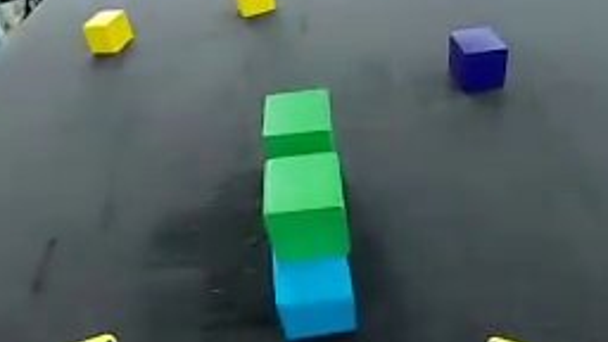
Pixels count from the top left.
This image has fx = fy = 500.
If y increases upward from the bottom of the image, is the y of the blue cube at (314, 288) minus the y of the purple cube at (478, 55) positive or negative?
negative

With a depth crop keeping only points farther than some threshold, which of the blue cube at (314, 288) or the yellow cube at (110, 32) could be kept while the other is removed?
the yellow cube

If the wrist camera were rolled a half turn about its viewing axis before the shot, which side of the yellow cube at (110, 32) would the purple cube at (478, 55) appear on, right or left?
left

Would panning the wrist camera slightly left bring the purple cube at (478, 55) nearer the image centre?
no

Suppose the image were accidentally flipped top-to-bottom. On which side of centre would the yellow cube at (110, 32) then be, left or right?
left

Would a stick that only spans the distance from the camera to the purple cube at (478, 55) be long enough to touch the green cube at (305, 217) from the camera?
yes

